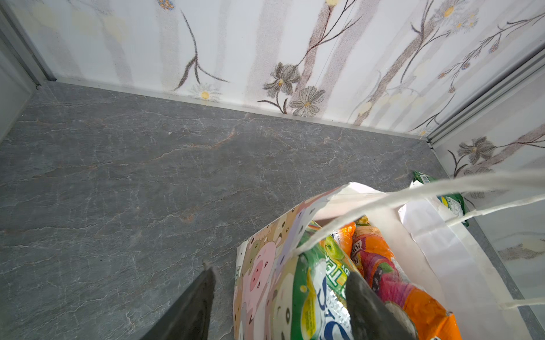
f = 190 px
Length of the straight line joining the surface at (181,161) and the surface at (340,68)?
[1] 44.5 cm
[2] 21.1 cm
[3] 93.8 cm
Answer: 1
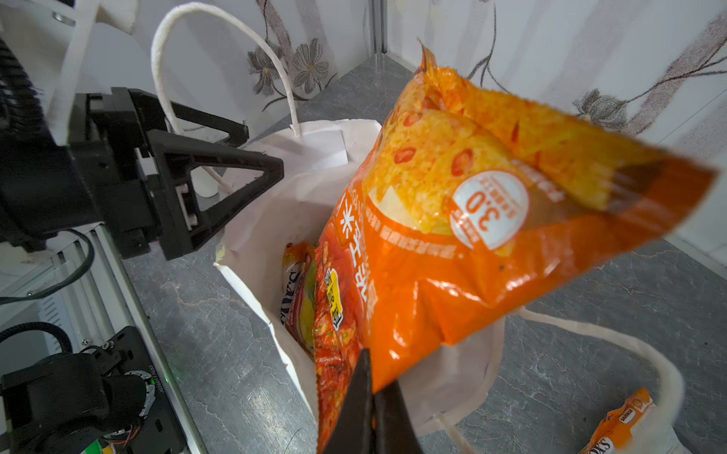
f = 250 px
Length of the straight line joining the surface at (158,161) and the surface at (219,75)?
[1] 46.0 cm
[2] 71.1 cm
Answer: 1
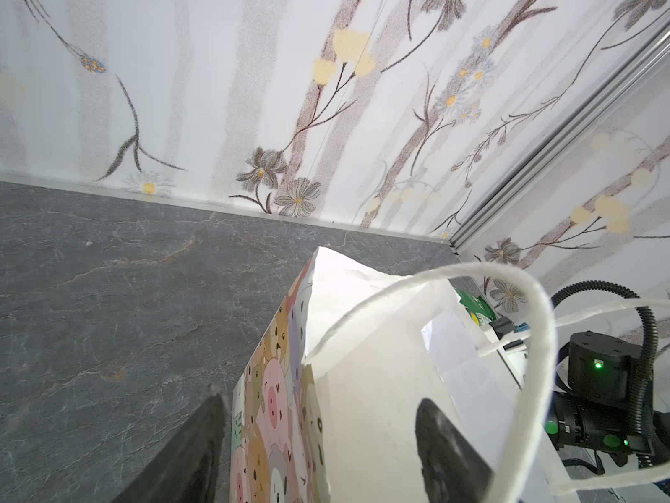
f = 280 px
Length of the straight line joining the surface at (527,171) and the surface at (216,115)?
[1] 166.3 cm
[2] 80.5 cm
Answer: 2
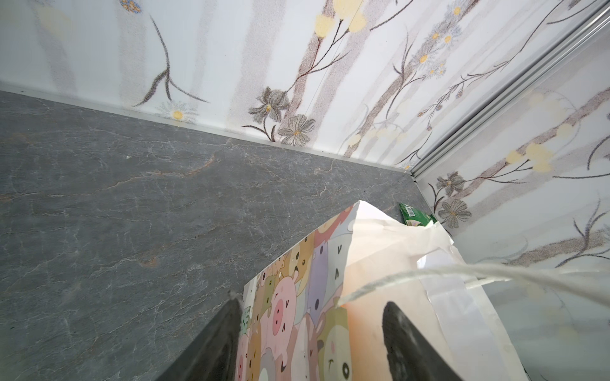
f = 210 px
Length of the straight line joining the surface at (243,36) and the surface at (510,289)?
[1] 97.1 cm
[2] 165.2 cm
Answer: 1
